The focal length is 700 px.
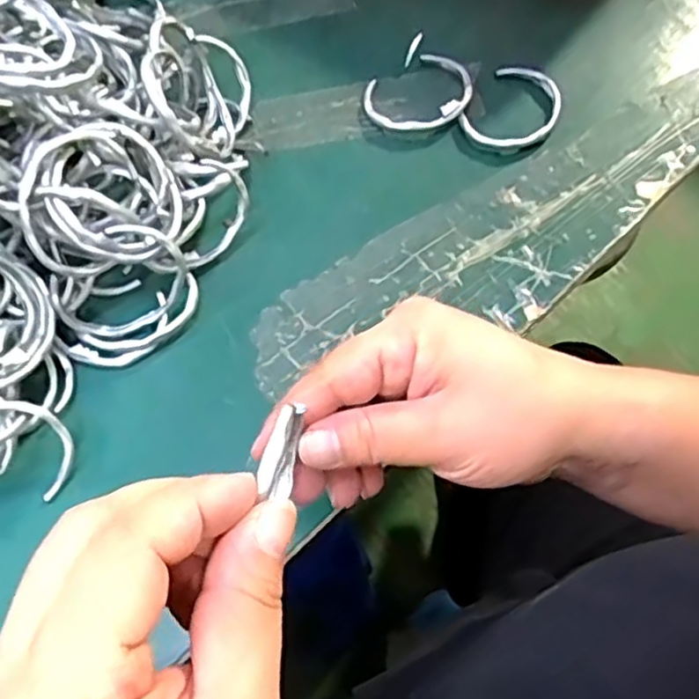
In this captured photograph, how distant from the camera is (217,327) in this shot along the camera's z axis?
1.220 ft

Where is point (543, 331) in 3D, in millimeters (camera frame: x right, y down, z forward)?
(327, -30, 1184)

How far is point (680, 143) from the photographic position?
423 millimetres

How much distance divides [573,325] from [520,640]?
1029 millimetres

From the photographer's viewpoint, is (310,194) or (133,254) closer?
(133,254)

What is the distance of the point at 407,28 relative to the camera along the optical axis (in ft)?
1.51

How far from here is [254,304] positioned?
37.8 centimetres

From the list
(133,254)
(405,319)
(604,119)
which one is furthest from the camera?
(604,119)

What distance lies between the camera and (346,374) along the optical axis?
0.811 feet

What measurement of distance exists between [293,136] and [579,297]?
868 millimetres

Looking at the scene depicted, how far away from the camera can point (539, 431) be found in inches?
9.52

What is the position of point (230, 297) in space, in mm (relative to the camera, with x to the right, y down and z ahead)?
(-64, -28, 379)

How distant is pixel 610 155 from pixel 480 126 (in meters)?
0.08

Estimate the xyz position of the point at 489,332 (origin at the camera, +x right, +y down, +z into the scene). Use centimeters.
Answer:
(5.0, -0.6, 25.0)

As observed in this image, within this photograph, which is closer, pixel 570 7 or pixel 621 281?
pixel 570 7

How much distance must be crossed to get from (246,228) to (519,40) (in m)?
0.22

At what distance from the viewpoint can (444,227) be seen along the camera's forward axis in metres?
0.40

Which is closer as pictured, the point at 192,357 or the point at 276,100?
the point at 192,357

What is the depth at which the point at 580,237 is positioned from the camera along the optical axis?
1.301 ft

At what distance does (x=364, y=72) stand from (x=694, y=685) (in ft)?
1.25

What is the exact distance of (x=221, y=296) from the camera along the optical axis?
1.244ft

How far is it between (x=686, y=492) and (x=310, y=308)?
0.20 m

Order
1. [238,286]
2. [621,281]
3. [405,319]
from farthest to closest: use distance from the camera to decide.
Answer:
[621,281] > [238,286] > [405,319]
